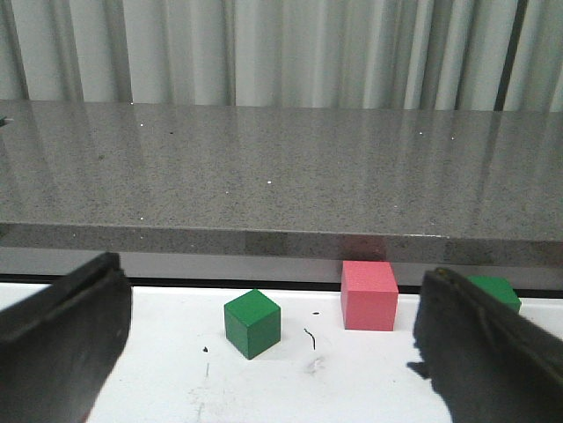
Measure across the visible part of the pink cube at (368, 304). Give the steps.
True size ≈ 8.2 cm
Endpoints: (367, 330), (370, 262)
Size in the image = √((370 - 367)² + (330 - 262)²) = 68 px
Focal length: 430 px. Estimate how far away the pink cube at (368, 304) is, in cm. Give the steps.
Depth = focal length × true size / size in the image = 430 × 8.2 / 68 = 51.9 cm
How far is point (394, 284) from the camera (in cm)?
51.6
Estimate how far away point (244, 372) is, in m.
0.472
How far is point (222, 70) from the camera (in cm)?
112.9
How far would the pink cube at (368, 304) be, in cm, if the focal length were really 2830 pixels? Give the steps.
Depth = focal length × true size / size in the image = 2830 × 8.2 / 68 = 341.3 cm
